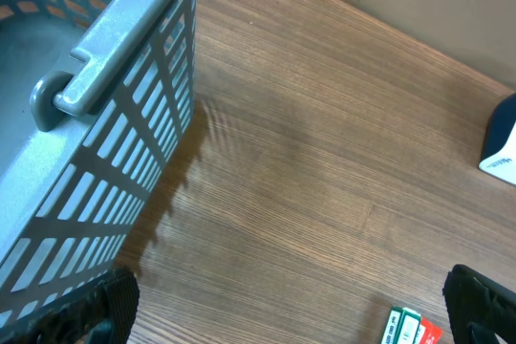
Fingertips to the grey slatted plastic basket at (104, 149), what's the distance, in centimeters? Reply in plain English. The separation between the fingertips and the grey slatted plastic basket at (104, 149) measures 13.3 centimeters.
